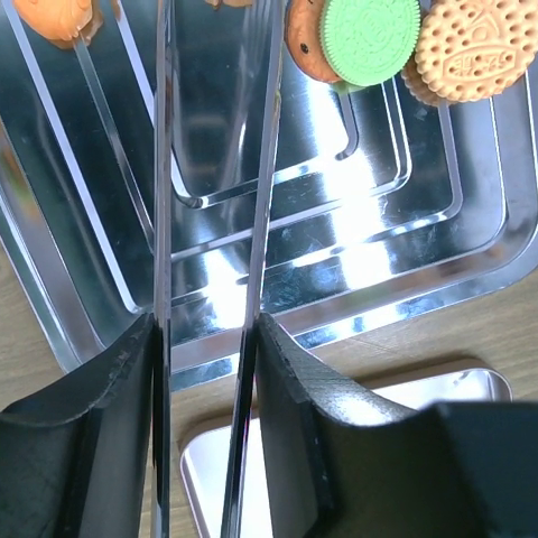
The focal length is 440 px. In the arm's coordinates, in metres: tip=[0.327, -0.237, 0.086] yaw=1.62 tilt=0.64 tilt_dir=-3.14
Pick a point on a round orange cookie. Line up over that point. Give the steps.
Round orange cookie: pixel (56, 19)
Spot straight below the gripper: (202, 271)
Error right in the picture ≈ -0.059 m
Error up in the picture ≈ 0.112 m
Picture right, in the arm's axes = (cos(yaw), sin(yaw)) = (cos(1.62), sin(1.62)) = (-0.049, 0.999)
Picture up, in the arm's axes = (-sin(yaw), cos(yaw)) = (-0.999, -0.049)
Move = error right × picture right + error up × picture up = -0.059 × (-0.049, 0.999) + 0.112 × (-0.999, -0.049) = (-0.109, -0.064) m
Target = tip + move = (0.327, -0.237) + (-0.109, -0.064) = (0.218, -0.301) m
Distance to move = √((-0.109)² + (-0.064)²) = 0.126 m
Lined up before moving (within 0.02 m)? 0.126 ≥ 0.02, so no
